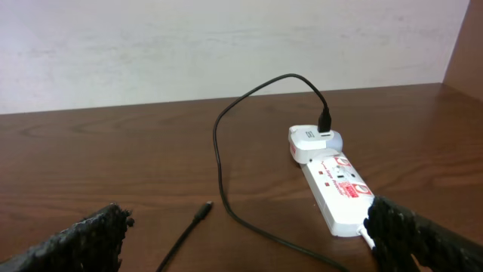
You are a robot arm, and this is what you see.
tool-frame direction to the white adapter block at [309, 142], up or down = Down.
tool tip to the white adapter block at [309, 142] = 26.1 cm.
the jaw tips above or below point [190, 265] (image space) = Above.
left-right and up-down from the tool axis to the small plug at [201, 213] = Left 4.7 cm, down 14.3 cm.
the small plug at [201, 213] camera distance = 30.2 cm.
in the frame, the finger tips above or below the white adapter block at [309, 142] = Below.
